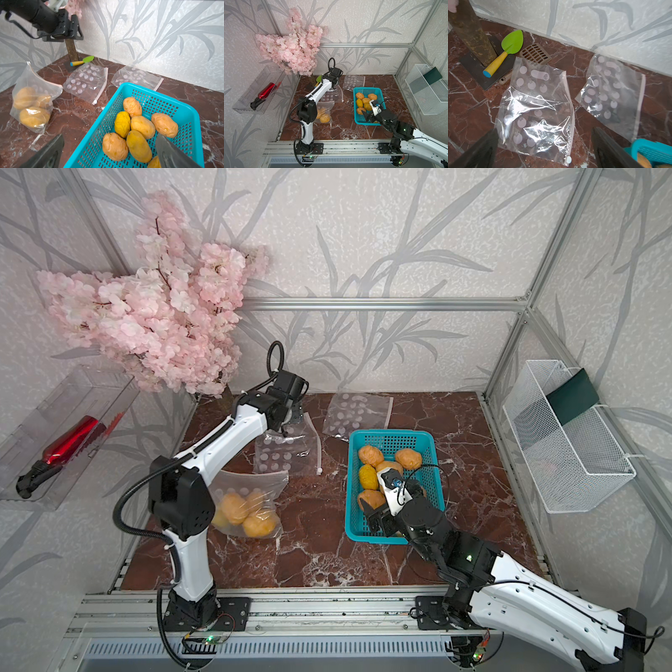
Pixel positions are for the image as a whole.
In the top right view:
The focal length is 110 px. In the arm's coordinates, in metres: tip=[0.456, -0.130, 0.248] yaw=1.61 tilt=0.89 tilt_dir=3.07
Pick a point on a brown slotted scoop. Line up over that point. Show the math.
Brown slotted scoop: pixel (535, 53)
Going straight down, the gripper lands at: (533, 126)
Offset right in the picture ≈ -0.002 m
Offset up in the picture ≈ 0.220 m
Picture right, in the arm's axes = (cos(yaw), sin(yaw)) = (cos(1.61), sin(1.61)) = (-0.039, 0.999)
Picture up, in the arm's axes = (-sin(yaw), cos(yaw)) = (-0.999, -0.039)
Move = offset right × picture right + offset up × picture up = -0.002 × (-0.039, 0.999) + 0.220 × (-0.999, -0.039) = (-0.220, -0.011) m
Target = tip + move = (0.456, -0.130) + (-0.220, -0.011) = (0.236, -0.141) m
Length of the move = √((-0.220)² + (-0.011)²) = 0.220 m
Lined up before moving (within 0.02 m)? 0.220 ≥ 0.02, so no
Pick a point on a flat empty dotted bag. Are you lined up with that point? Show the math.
Flat empty dotted bag: pixel (534, 110)
Going straight down, the gripper lands at: (533, 126)
Offset right in the picture ≈ 0.002 m
Offset up in the picture ≈ 0.041 m
Picture right, in the arm's axes = (cos(yaw), sin(yaw)) = (cos(1.61), sin(1.61)) = (-0.039, 0.999)
Picture up, in the arm's axes = (-sin(yaw), cos(yaw)) = (-0.999, -0.039)
Move = offset right × picture right + offset up × picture up = 0.002 × (-0.039, 0.999) + 0.041 × (-0.999, -0.039) = (-0.041, 0.000) m
Target = tip + move = (0.456, -0.130) + (-0.041, 0.000) = (0.415, -0.130) m
Length of the move = √((-0.041)² + 0.000²) = 0.041 m
Lined up (within 0.02 m)? 0.041 ≥ 0.02, so no
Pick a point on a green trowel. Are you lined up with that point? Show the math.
Green trowel: pixel (508, 48)
Going straight down, the gripper lands at: (533, 126)
Offset right in the picture ≈ -0.101 m
Offset up in the picture ≈ 0.240 m
Picture right, in the arm's axes = (cos(yaw), sin(yaw)) = (cos(1.61), sin(1.61)) = (-0.039, 0.999)
Picture up, in the arm's axes = (-sin(yaw), cos(yaw)) = (-0.999, -0.039)
Move = offset right × picture right + offset up × picture up = -0.101 × (-0.039, 0.999) + 0.240 × (-0.999, -0.039) = (-0.236, -0.110) m
Target = tip + move = (0.456, -0.130) + (-0.236, -0.110) = (0.220, -0.240) m
Length of the move = √((-0.236)² + (-0.110)²) = 0.260 m
Lined up (within 0.02 m)? 0.260 ≥ 0.02, so no
